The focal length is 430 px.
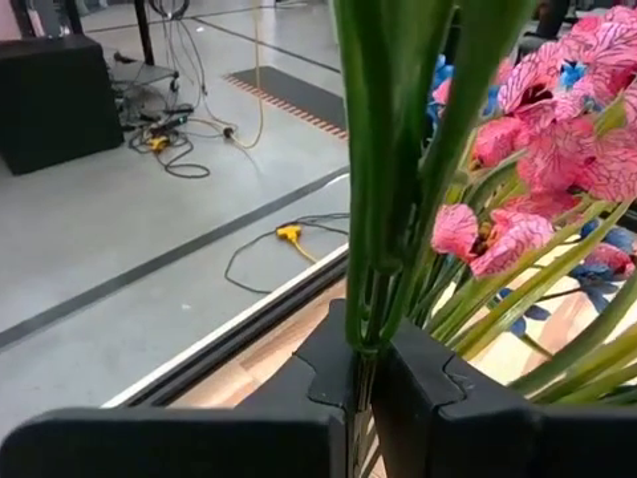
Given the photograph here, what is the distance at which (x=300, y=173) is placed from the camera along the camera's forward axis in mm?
2381

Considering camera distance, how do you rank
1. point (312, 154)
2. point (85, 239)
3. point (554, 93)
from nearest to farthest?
point (554, 93)
point (85, 239)
point (312, 154)

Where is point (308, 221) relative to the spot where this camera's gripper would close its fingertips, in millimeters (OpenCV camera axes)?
(-58, -105, 1943)

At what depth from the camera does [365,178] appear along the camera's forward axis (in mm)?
64

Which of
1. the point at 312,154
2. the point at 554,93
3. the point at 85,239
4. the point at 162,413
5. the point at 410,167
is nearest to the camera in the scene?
the point at 162,413

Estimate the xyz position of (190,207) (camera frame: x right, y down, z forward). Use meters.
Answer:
(-0.616, -0.150, 2.079)

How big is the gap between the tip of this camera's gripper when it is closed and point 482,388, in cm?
4.9

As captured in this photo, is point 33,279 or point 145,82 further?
point 145,82

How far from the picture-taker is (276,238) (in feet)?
6.415

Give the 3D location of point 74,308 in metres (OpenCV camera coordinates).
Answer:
(-0.891, 0.255, 1.569)

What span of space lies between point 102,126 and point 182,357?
7.615ft

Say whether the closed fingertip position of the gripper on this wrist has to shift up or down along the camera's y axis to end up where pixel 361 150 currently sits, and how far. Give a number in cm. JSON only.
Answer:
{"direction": "up", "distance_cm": 3.3}

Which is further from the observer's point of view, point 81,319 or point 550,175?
point 81,319

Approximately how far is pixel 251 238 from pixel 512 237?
73.45 inches

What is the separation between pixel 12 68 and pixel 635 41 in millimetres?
2459

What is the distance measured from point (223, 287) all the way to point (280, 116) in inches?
63.04

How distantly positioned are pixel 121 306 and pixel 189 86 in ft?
6.917

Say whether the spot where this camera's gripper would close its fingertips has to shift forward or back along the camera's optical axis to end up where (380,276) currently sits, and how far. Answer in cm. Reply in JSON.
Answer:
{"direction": "back", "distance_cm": 3.6}

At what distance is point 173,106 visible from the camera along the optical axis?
9.484 feet

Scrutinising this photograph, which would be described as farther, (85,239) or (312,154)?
(312,154)

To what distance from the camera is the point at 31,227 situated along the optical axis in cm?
190.4

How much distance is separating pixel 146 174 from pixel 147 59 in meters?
1.348

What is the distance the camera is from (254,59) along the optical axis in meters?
3.754

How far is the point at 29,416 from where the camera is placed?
124.7 centimetres

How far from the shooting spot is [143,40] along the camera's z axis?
3.037 m

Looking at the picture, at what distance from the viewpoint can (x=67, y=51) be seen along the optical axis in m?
2.053

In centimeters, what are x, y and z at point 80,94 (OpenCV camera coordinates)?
(-121.4, -73.4, 219.3)
